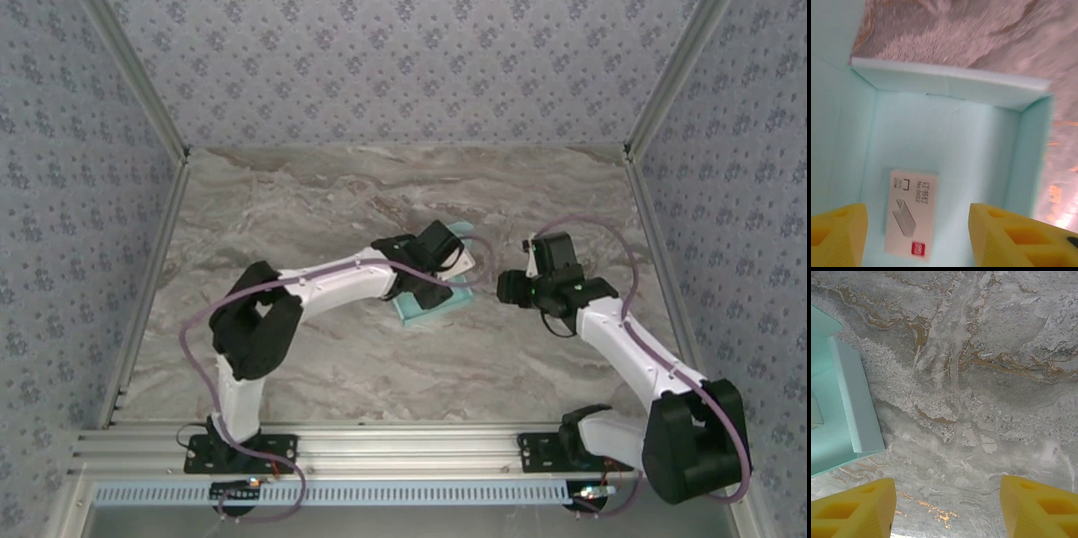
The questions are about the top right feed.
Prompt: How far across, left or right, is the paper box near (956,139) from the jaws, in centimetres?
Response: 2.6cm right.

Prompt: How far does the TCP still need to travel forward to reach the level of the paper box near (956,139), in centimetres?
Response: 6.3cm.

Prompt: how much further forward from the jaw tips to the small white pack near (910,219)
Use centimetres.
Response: 3.1cm.

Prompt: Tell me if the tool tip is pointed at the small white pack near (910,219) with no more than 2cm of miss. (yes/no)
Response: No.

